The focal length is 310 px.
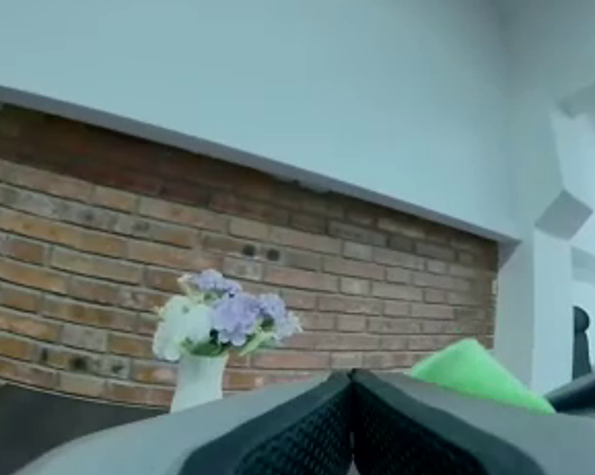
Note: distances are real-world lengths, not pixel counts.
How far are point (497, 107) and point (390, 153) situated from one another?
79.8 cm

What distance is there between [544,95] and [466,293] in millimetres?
1033

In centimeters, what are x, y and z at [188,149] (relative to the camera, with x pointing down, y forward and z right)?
(-22.4, 77.1, -28.3)

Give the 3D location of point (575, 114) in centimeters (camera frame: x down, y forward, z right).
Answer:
(-62.9, 115.9, 141.4)

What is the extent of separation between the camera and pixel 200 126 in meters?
0.72

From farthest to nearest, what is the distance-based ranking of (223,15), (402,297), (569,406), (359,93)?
1. (402,297)
2. (359,93)
3. (223,15)
4. (569,406)

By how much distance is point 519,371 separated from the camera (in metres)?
1.07

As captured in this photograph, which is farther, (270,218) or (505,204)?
(505,204)

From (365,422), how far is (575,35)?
1.94m

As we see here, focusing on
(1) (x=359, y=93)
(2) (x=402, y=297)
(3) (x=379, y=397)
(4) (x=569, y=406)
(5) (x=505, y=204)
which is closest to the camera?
(3) (x=379, y=397)

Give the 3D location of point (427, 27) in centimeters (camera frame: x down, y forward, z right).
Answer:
(-91.8, 111.2, 54.6)

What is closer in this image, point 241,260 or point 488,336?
point 241,260

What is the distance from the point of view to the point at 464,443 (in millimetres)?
59

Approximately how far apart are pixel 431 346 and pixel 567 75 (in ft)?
4.71

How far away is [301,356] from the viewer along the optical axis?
2.889 feet

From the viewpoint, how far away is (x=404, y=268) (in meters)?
1.06

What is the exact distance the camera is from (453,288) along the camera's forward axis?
44.90 inches

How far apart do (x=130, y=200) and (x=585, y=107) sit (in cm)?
197.3

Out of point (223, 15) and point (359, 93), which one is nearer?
point (223, 15)

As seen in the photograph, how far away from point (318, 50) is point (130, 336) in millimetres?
965

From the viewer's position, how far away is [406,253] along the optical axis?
1.07 metres

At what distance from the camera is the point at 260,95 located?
785 mm

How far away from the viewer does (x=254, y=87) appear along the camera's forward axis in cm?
78.2
